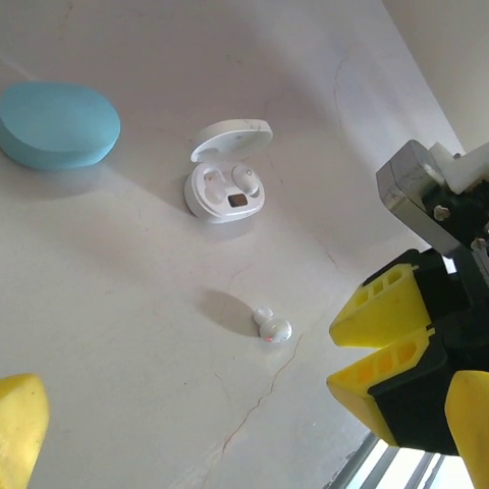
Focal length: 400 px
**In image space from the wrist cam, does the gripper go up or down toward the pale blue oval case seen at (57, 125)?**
up

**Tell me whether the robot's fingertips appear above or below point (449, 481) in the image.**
above

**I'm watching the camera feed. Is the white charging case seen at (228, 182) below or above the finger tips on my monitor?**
above

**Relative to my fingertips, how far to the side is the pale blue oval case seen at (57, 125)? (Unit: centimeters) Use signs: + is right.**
-9.2

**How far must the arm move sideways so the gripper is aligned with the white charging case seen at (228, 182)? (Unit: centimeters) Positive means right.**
-1.0

